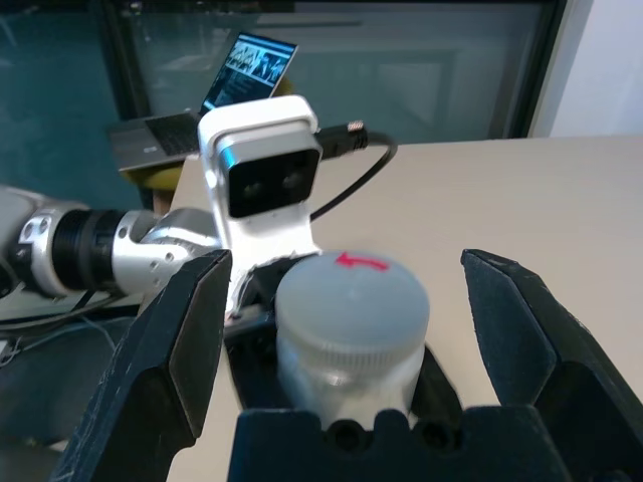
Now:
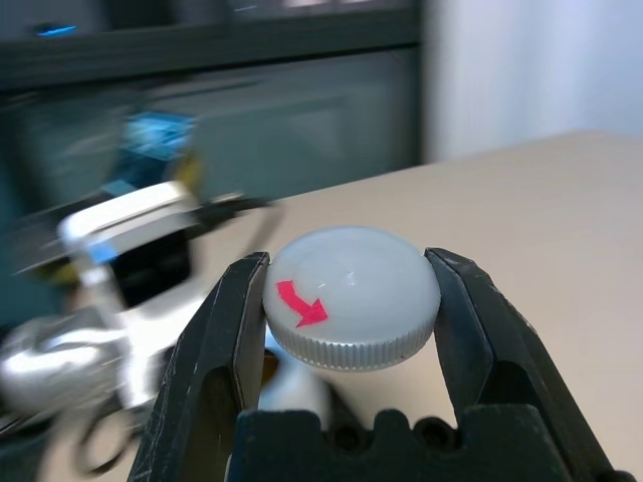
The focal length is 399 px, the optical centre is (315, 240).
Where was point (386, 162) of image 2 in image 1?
[482, 130]
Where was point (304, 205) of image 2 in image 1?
[391, 157]
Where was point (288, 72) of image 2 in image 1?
[399, 14]
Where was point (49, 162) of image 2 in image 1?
[151, 74]
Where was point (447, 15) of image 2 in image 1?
out of view
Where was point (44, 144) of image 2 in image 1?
[149, 55]
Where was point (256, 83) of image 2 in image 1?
[362, 22]
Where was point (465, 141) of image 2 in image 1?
[580, 120]
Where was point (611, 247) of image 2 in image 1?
out of view
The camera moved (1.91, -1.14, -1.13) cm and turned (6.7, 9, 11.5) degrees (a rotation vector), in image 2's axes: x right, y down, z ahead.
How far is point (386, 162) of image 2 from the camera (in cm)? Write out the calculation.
Match in image 1: (482, 130)
Lens distortion: small
With the camera's turn undone = (482, 130) rotated by (-6.7, -9, -11.5) degrees = (391, 160)
Parallax in x = 391 − 386 = 5 px, too small to triangulate
Depth ≈ 171.1 cm
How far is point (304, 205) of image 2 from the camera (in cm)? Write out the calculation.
Match in image 1: (391, 157)
Lens distortion: small
With the camera's turn undone = (391, 157) rotated by (-6.7, -9, -11.5) degrees = (314, 199)
Parallax in x = 314 − 304 = 10 px
Pixels from centre = 314 − 315 = -1 px
Depth = (focal length × move right − pixels from centre × move ahead) / parallax = (399 × 1.91 − (-1) × (-1.13)) / 10 = (762.09 − 1.13) / 10 = 760.96 / 10 = 76.1 cm
